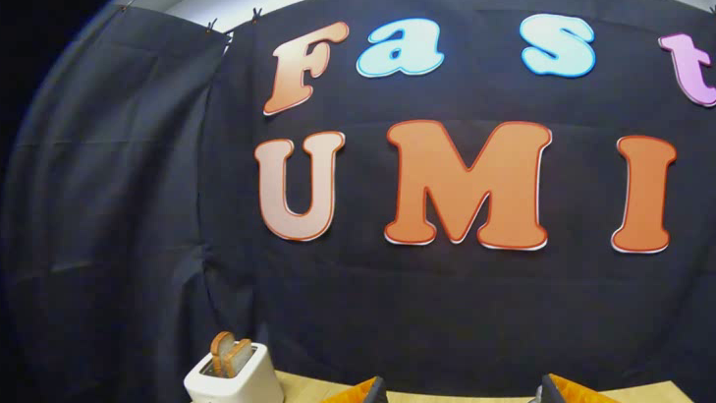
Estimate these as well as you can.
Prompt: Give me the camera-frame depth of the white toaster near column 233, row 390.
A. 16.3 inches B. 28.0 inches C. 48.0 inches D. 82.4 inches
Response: A. 16.3 inches

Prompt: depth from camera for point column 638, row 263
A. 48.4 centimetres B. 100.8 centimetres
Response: A. 48.4 centimetres

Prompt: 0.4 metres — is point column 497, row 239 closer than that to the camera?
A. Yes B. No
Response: B. No

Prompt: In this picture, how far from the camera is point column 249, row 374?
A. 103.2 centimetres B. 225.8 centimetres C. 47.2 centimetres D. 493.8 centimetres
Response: C. 47.2 centimetres

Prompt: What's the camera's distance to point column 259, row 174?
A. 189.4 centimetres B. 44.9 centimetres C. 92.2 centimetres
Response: C. 92.2 centimetres

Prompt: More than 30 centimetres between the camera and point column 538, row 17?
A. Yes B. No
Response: A. Yes

